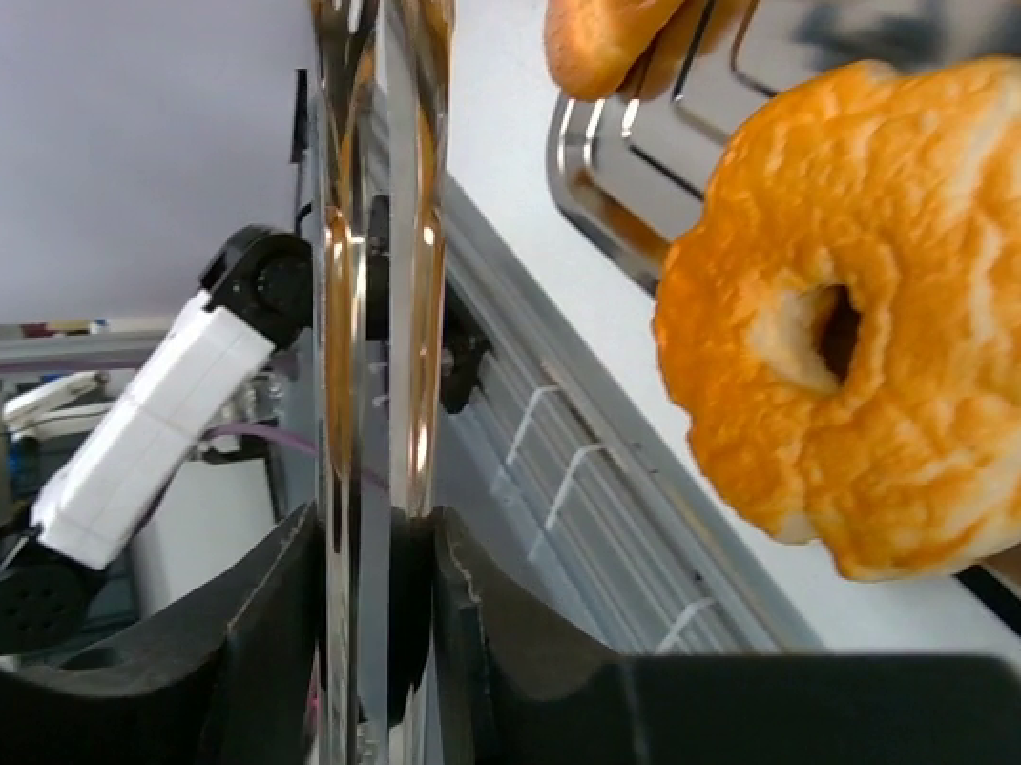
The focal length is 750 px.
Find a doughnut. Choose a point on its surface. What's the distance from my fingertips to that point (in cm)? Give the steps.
Where the fingertips would meet: at (379, 514), depth ≈ 14.9 cm
Doughnut: at (865, 191), depth ≈ 19.3 cm
Ahead = object depth − fingertip depth = 19.3 − 14.9 = 4.4 cm
Right of the fingertips ≈ 12.5 cm
Down from the fingertips ≈ -7.9 cm
Straight-line distance = √(ahead² + right² + down²) = √(4.4² + 12.5² + (-7.9)²) = 15.4 cm
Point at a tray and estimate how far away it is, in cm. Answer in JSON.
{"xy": [764, 27], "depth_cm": 25.9}
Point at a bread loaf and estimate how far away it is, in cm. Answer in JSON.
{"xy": [607, 10], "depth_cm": 28.9}
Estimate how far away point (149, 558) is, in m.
2.662
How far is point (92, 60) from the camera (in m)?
0.655
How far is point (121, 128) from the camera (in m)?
0.702
